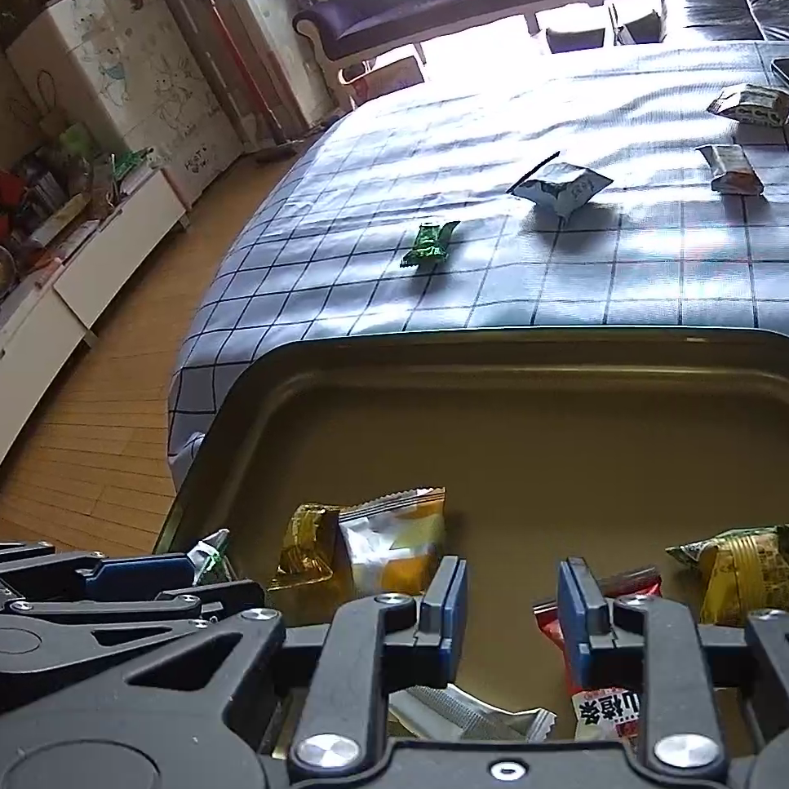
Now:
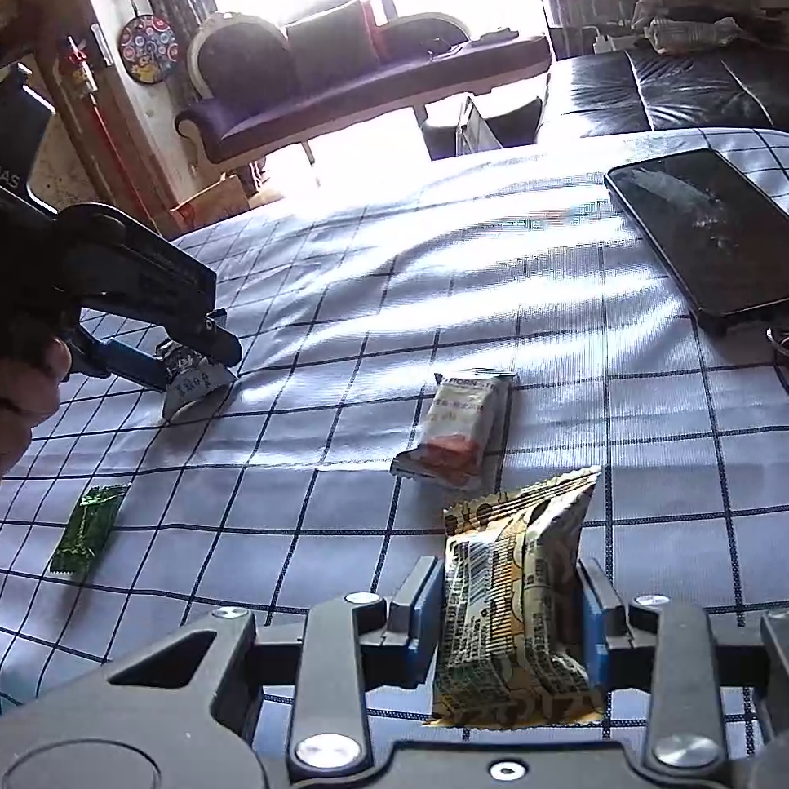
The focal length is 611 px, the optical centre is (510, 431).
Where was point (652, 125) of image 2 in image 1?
[767, 42]
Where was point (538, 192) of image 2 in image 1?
[725, 70]
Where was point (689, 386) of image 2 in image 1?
out of view
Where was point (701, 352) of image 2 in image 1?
out of view
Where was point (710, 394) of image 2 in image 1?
out of view
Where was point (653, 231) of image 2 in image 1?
out of view
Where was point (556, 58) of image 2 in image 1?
out of view
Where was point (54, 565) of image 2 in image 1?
[404, 262]
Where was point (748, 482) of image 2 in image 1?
out of view
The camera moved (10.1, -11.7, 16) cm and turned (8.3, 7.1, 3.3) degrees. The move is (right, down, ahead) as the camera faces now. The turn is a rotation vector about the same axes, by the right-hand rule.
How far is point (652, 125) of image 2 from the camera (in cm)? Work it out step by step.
In image 1: (767, 42)
Lens distortion: too large to triangulate
Depth ≈ 109.4 cm
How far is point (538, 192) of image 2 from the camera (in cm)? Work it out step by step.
In image 1: (725, 70)
Lens distortion: too large to triangulate
Depth ≈ 37.2 cm
